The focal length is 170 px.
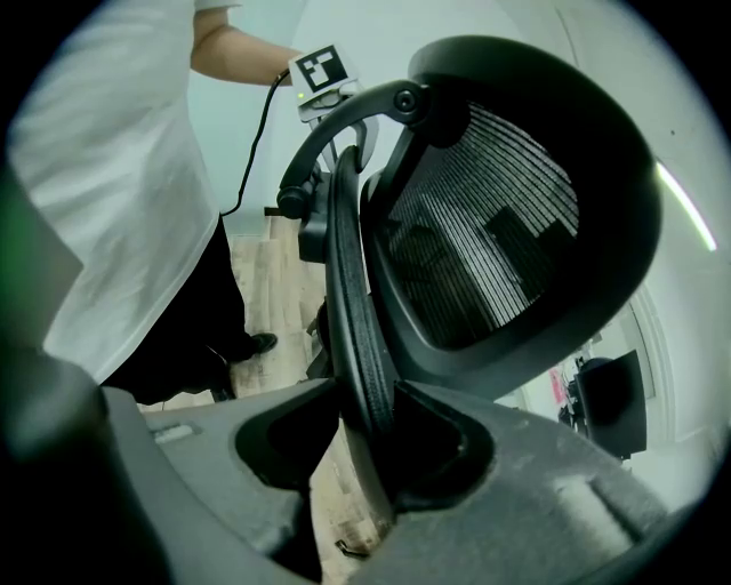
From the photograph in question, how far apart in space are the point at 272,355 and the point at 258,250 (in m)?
0.879

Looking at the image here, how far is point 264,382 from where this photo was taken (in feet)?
2.809

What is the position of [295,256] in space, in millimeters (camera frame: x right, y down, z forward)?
(-623, -321, 1388)

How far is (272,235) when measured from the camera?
1.409 meters

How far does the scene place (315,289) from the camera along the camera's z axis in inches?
51.23

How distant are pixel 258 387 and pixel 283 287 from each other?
70.7 cm

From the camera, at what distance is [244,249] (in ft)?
4.056

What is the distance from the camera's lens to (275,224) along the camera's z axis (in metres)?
1.491

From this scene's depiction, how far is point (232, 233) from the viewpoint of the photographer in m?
1.241

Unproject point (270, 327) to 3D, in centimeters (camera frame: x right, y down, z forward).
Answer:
(-64.5, 21.9, 103.4)

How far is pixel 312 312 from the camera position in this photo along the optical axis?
47.02 inches

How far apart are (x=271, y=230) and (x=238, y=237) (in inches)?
12.11

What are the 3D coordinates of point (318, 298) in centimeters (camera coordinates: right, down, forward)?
(-37.8, 3.6, 126.9)

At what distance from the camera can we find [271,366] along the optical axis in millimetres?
918

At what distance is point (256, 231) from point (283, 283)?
59.9 cm

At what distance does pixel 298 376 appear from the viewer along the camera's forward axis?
0.949m

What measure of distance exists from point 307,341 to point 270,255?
78.9cm
